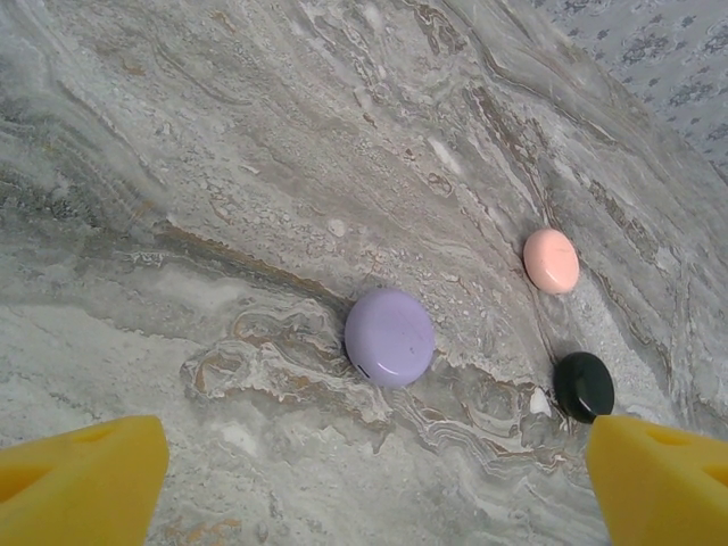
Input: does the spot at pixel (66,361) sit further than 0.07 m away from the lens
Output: yes
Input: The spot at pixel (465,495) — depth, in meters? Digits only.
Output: 0.240
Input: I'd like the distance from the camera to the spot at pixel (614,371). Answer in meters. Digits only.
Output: 0.357
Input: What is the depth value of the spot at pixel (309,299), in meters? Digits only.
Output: 0.220
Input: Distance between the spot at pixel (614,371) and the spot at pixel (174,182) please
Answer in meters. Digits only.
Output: 0.350
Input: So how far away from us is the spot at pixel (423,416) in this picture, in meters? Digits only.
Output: 0.239
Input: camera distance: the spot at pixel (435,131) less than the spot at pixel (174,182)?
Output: no
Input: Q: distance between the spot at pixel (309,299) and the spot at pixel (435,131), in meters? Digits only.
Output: 0.165
